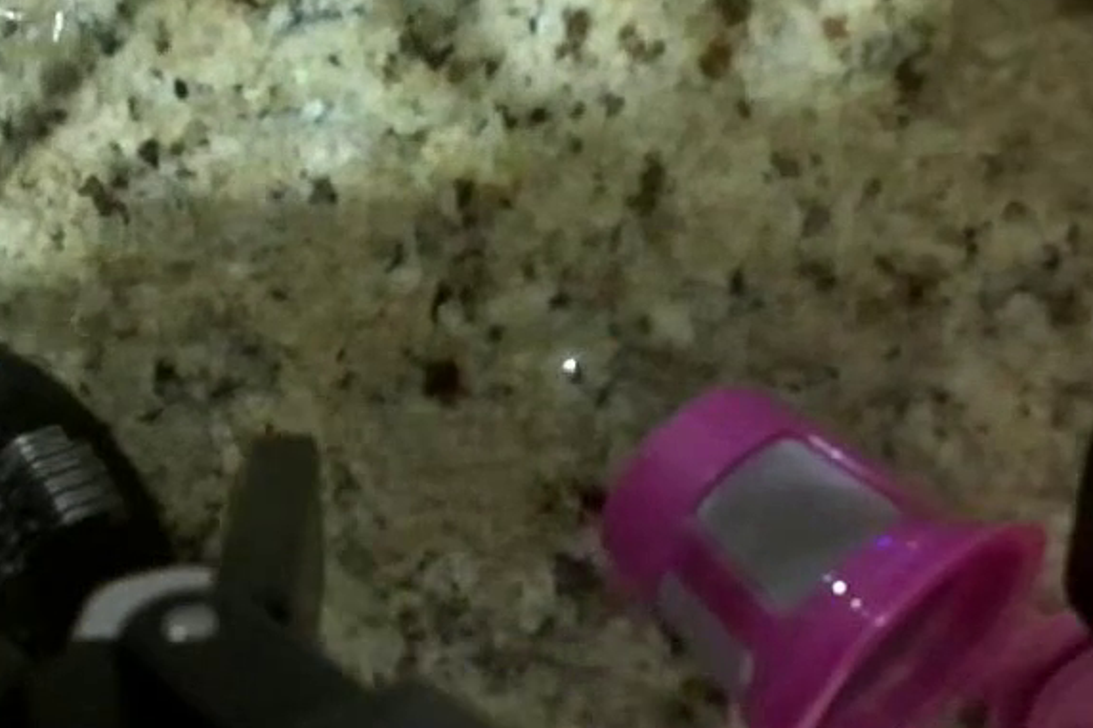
Prompt: real length of the pink reusable coffee pod seen at x=837, y=597?
(A) 43 millimeters (B) 61 millimeters
Response: (B)

Prompt: Can you tell how far the pink reusable coffee pod seen at x=837, y=597 is from the camera?
(A) 175 millimeters (B) 312 millimeters (C) 556 millimeters (D) 98 millimeters
Response: (A)

Prompt: Could you tell me whether the pink reusable coffee pod seen at x=837, y=597 would fit into a gap 50 millimeters wide?
(A) Yes (B) No
Response: (A)

